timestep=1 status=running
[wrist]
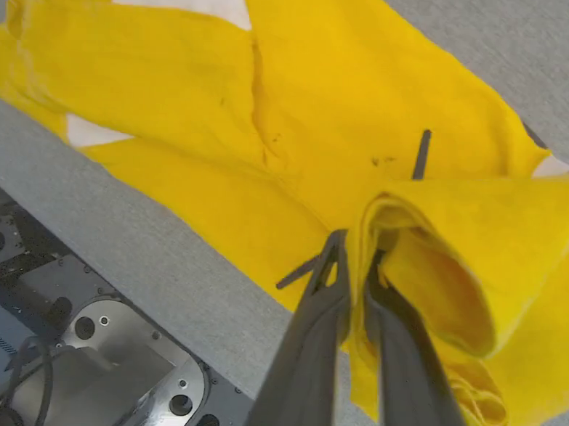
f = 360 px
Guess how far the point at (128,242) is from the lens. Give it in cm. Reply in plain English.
The camera is 20.8 centimeters from the point at (128,242).
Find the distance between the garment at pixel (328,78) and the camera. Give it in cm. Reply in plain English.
15.8 centimeters or so.
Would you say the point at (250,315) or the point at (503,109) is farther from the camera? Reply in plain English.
The more distant is the point at (250,315).
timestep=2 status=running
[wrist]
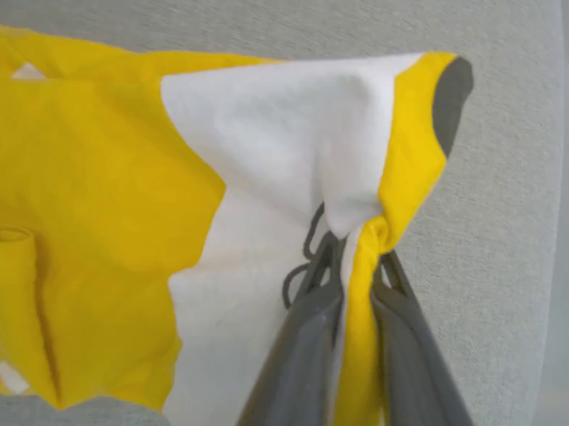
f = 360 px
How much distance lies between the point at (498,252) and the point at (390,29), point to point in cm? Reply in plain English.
Close to 16.7 centimeters.
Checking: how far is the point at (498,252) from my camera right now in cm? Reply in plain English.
Somewhere near 23.1 centimeters.
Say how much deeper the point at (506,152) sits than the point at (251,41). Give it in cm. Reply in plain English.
4.1 centimeters.
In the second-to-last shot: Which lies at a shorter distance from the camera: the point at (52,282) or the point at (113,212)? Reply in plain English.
Looks like the point at (113,212).
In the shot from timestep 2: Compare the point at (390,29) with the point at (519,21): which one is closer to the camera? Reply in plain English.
Should be the point at (390,29).
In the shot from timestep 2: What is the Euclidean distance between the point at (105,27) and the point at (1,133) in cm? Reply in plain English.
It comes to 7.3 centimeters.
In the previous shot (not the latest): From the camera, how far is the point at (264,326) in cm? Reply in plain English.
Close to 20.0 centimeters.
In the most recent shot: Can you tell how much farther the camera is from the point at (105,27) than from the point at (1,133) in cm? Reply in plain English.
Just about 3.6 centimeters.
